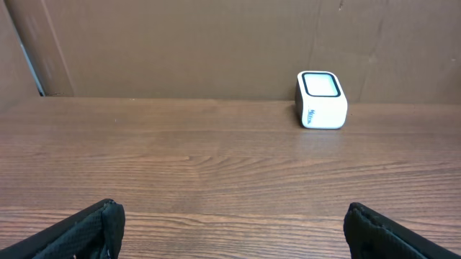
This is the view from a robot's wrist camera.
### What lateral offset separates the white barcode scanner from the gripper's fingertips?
Right 181 mm

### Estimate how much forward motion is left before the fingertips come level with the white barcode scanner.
Roughly 381 mm

